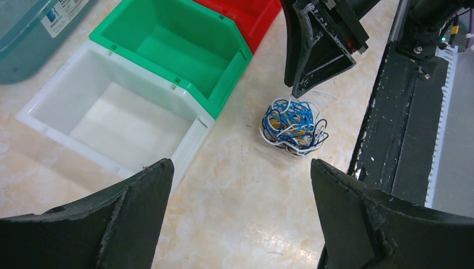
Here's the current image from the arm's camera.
Robot, how far forward along the approach axis is the white bin at (112, 111) from your fingertips?
=> 167 mm along the approach axis.
Robot, how far forward along the approach axis is the green plastic bin at (170, 35) from your fingertips?
=> 297 mm along the approach axis.
Is the white bin at (112, 111) located on the left relative to the gripper in this image? Reply YES or NO.
=> YES.
Give the horizontal offset in the image from the fingertips to the green plastic bin at (170, 35).
=> Roughly 117 mm to the left.
